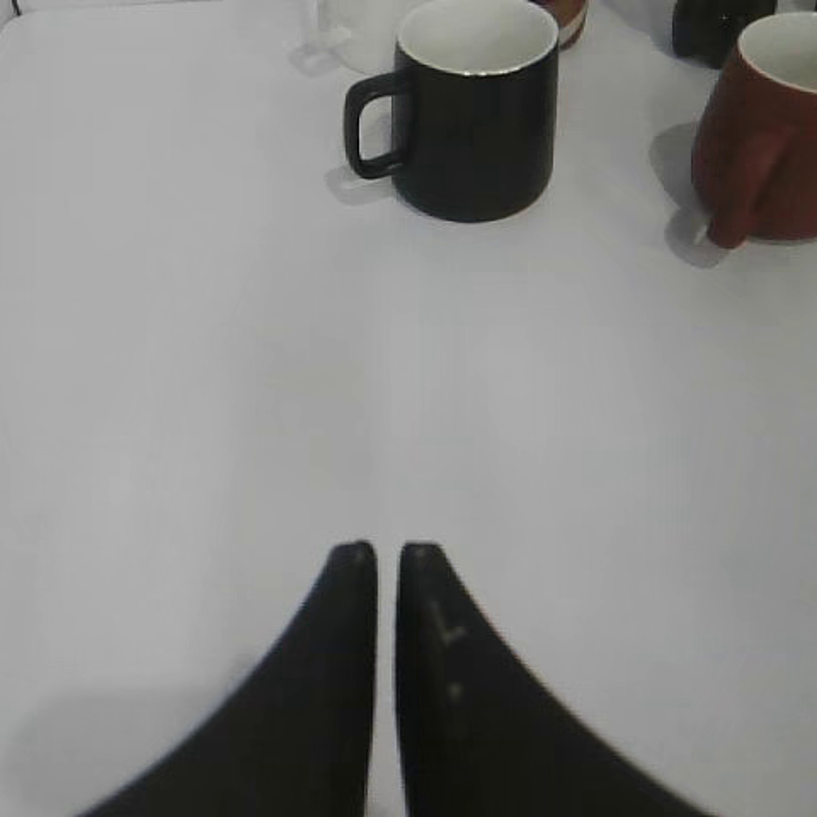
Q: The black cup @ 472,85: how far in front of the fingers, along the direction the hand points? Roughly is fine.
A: 32 cm in the pointing direction.
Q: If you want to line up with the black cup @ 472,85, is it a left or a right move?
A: Right!
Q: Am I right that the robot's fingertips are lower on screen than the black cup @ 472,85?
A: Yes.
